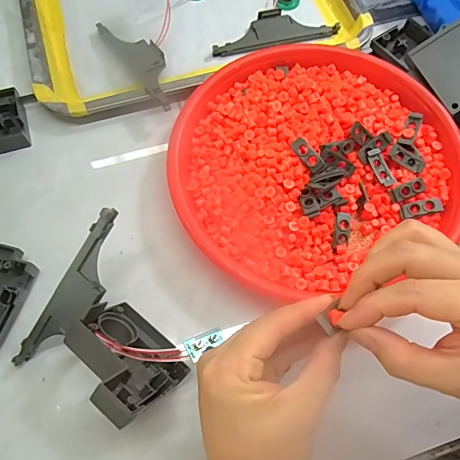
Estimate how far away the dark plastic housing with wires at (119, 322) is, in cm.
27.9
